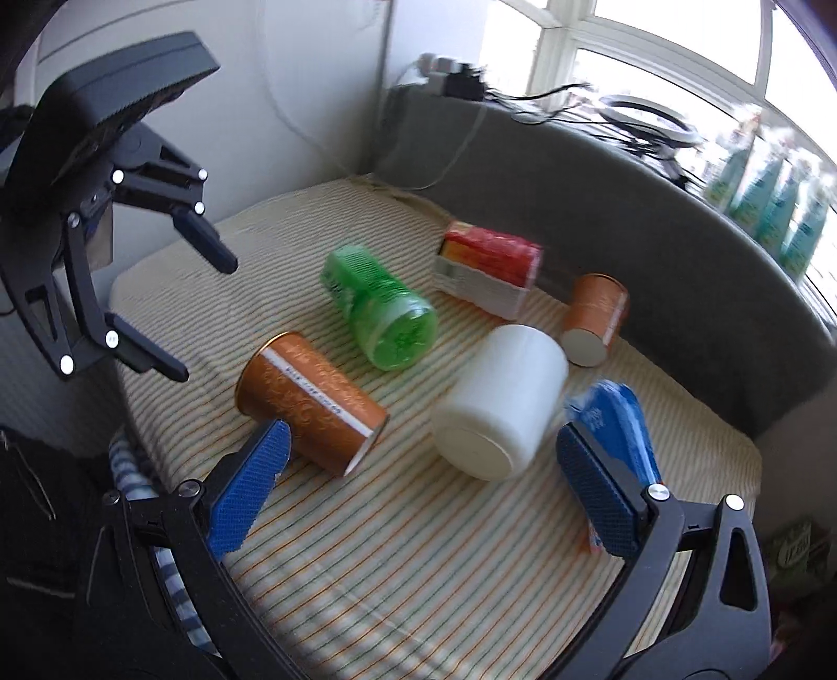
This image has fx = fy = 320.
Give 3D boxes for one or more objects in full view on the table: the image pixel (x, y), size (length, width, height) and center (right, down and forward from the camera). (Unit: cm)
- white plastic bottle: [493, 422]; [9.3, 6.8, 6.7]; [5.7, 4.7, 21.6] cm
- green plastic bottle: [394, 326]; [11.8, 5.7, 6.0]; [-4.4, -2.7, 27.1] cm

